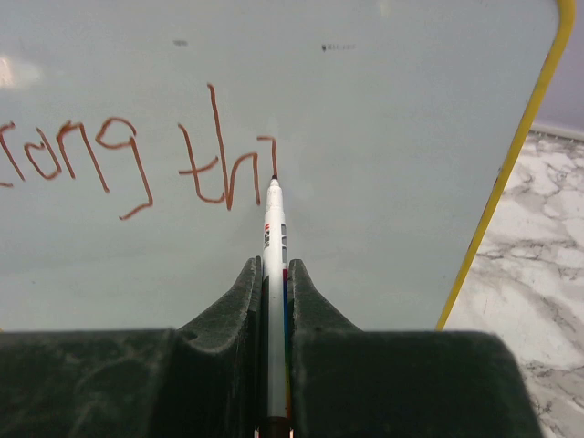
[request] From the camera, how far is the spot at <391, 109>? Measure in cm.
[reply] From where the picture was taken, the spot at <391, 109> is about 18.1 cm away.
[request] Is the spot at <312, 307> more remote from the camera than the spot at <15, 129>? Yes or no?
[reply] no
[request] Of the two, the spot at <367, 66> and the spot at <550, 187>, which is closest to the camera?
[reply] Between the spot at <550, 187> and the spot at <367, 66>, the nearer to the camera turns out to be the spot at <367, 66>.
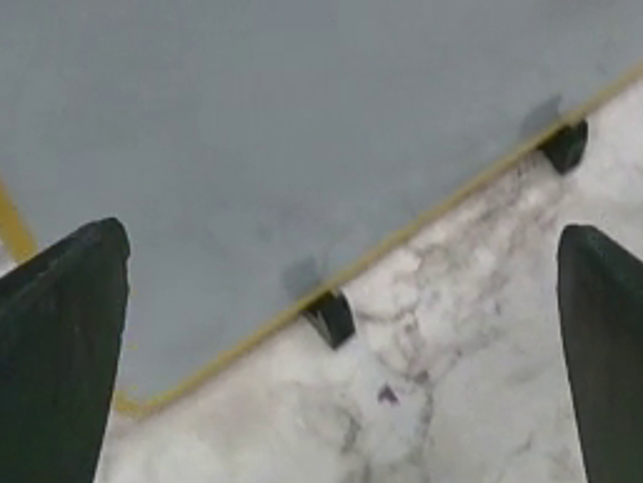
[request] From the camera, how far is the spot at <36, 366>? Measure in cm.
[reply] From where the picture was taken, the spot at <36, 366> is about 11.3 cm away.
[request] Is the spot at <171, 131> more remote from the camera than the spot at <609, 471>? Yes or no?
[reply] yes
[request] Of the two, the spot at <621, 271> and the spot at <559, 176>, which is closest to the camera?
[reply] Between the spot at <559, 176> and the spot at <621, 271>, the nearer to the camera turns out to be the spot at <621, 271>.
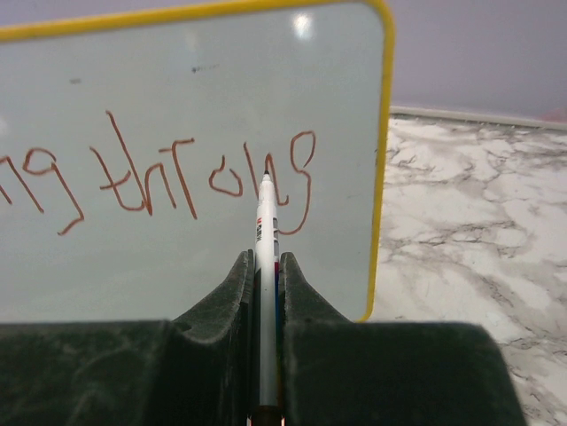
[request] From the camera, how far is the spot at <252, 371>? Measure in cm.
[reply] From where the picture was taken, the spot at <252, 371> is about 9.4 cm away.
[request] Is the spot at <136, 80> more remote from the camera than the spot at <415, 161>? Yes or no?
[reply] no
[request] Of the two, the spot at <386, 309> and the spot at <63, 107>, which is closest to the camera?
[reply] Between the spot at <63, 107> and the spot at <386, 309>, the nearer to the camera turns out to be the spot at <63, 107>.
